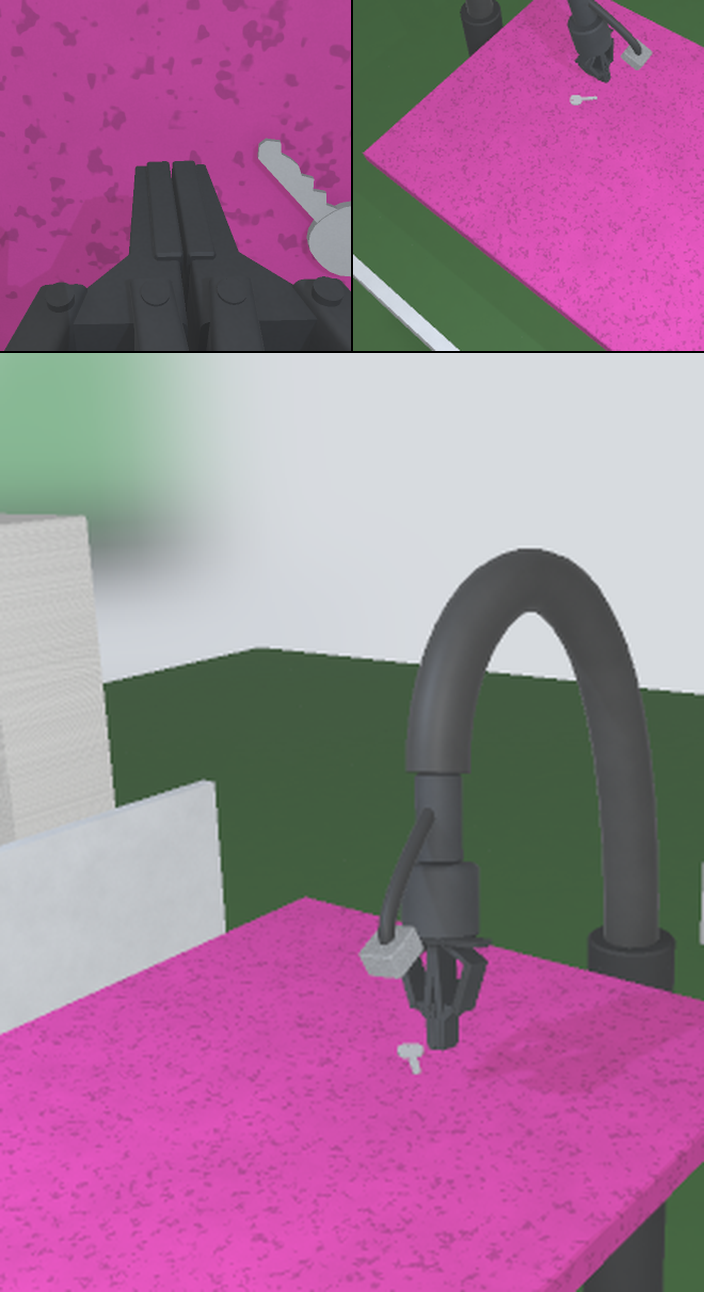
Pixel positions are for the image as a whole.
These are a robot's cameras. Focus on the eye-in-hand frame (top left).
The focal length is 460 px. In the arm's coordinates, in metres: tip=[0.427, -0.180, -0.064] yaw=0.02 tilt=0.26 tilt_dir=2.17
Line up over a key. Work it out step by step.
Key: pixel (332, 223)
Spot straight below the gripper: (174, 150)
Error right in the image: about 0.048 m
Error up in the image: about -0.021 m
Image right, in the arm's axes = (cos(yaw), sin(yaw)) = (cos(0.02), sin(0.02)) = (1.000, 0.020)
Image up, in the arm's axes = (-sin(yaw), cos(yaw)) = (-0.020, 1.000)
Move = error right * image right + error up * image up = 0.048 * (1.000, 0.020) + (-0.021) * (-0.020, 1.000) = (0.048, -0.020) m
Goal = tip + move = (0.427, -0.180) + (0.048, -0.020) = (0.475, -0.200) m
Length of the move = sqrt(0.048^2 + (-0.020)^2) = 0.052 m
Lined up already (within 0.02 m)? 0.052 >= 0.02, so no
